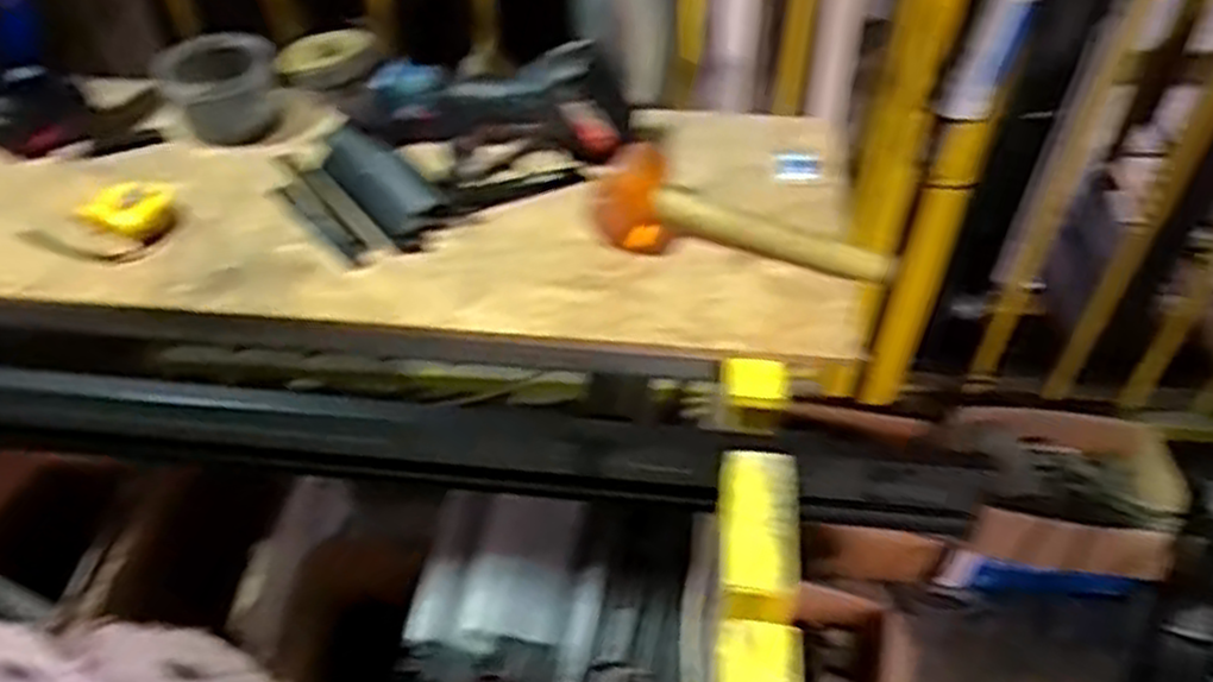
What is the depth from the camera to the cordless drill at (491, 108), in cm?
100.1
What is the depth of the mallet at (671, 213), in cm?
90.0
